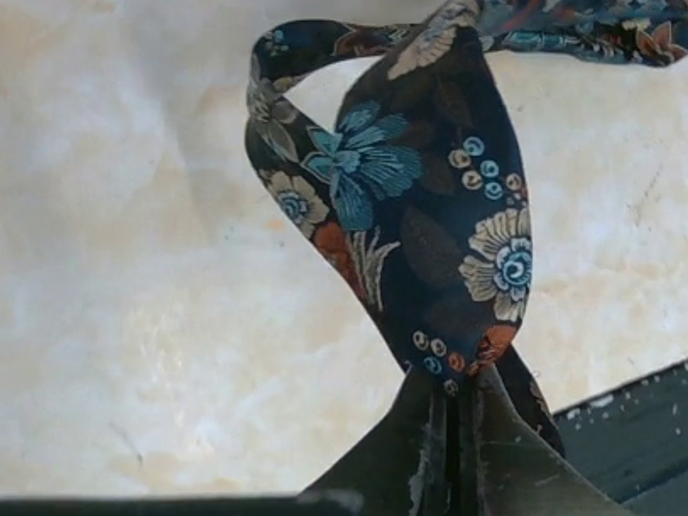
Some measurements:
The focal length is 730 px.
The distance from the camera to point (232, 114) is 28.2 centimetres.
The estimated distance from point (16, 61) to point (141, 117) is 4.1 centimetres.
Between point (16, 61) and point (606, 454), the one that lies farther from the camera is point (606, 454).
